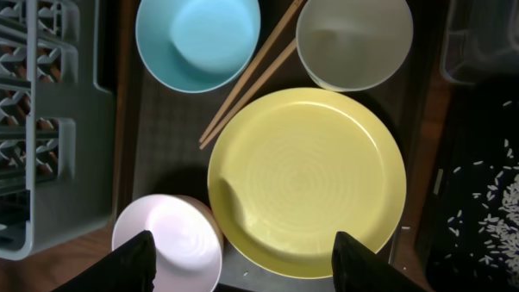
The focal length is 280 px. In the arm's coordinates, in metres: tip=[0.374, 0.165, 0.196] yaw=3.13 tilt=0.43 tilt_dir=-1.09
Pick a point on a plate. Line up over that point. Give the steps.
Plate: at (307, 173)
Where the gripper would land: (282, 178)
Offset right in the image: about 0.024 m
Offset up in the image: about 0.006 m
Image right, in the arm's axes = (cos(yaw), sin(yaw)) = (cos(3.13), sin(3.13)) = (-1.000, 0.012)
Image up, in the arm's axes = (-sin(yaw), cos(yaw)) = (-0.012, -1.000)
Move = offset right * image right + offset up * image up = 0.024 * (-1.000, 0.012) + 0.006 * (-0.012, -1.000) = (-0.024, -0.006) m
Target = tip + move = (0.374, 0.165) + (-0.024, -0.006) = (0.350, 0.159) m
Distance to move = sqrt((-0.024)^2 + (-0.006)^2) = 0.025 m
Lined up before the move (within 0.02 m)? 0.025 >= 0.02, so no
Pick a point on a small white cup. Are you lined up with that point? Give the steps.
Small white cup: at (332, 34)
Where the gripper would land: (282, 178)
Offset right in the image: about 0.045 m
Offset up in the image: about 0.140 m
Image right, in the arm's axes = (cos(yaw), sin(yaw)) = (cos(3.13), sin(3.13)) = (-1.000, 0.012)
Image up, in the arm's axes = (-sin(yaw), cos(yaw)) = (-0.012, -1.000)
Move = offset right * image right + offset up * image up = 0.045 * (-1.000, 0.012) + 0.140 * (-0.012, -1.000) = (-0.047, -0.139) m
Target = tip + move = (0.374, 0.165) + (-0.047, -0.139) = (0.327, 0.026) m
Distance to move = sqrt((-0.047)^2 + (-0.139)^2) = 0.147 m
Lined up (within 0.02 m)? 0.147 >= 0.02, so no
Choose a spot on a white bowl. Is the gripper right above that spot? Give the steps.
White bowl: at (177, 218)
Where the gripper would land: (282, 178)
Offset right in the image: about -0.118 m
Offset up in the image: about -0.049 m
Image right, in the arm's axes = (cos(yaw), sin(yaw)) = (cos(3.13), sin(3.13)) = (-1.000, 0.012)
Image up, in the arm's axes = (-sin(yaw), cos(yaw)) = (-0.012, -1.000)
Move = offset right * image right + offset up * image up = -0.118 * (-1.000, 0.012) + (-0.049) * (-0.012, -1.000) = (0.119, 0.048) m
Target = tip + move = (0.374, 0.165) + (0.119, 0.048) = (0.493, 0.213) m
Distance to move = sqrt(0.119^2 + 0.048^2) = 0.128 m
Lined up (within 0.02 m)? 0.128 >= 0.02, so no
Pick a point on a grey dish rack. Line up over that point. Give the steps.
Grey dish rack: at (40, 106)
Where the gripper would land: (282, 178)
Offset right in the image: about -0.204 m
Offset up in the image: about 0.069 m
Image right, in the arm's axes = (cos(yaw), sin(yaw)) = (cos(3.13), sin(3.13)) = (-1.000, 0.012)
Image up, in the arm's axes = (-sin(yaw), cos(yaw)) = (-0.012, -1.000)
Move = offset right * image right + offset up * image up = -0.204 * (-1.000, 0.012) + 0.069 * (-0.012, -1.000) = (0.203, -0.071) m
Target = tip + move = (0.374, 0.165) + (0.203, -0.071) = (0.577, 0.094) m
Distance to move = sqrt(0.203^2 + (-0.071)^2) = 0.215 m
Lined up before the move (within 0.02 m)? 0.215 >= 0.02, so no
